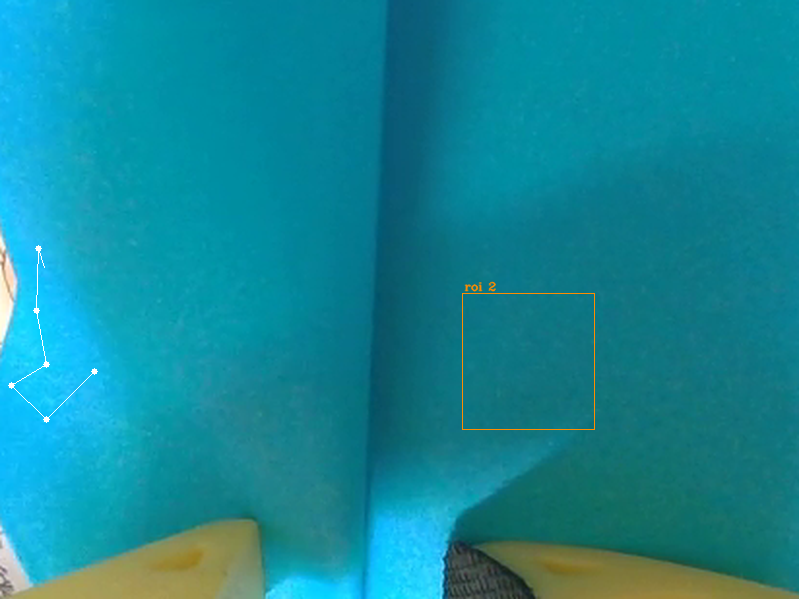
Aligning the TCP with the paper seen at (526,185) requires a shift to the right.
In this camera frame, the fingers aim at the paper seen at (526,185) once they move up.
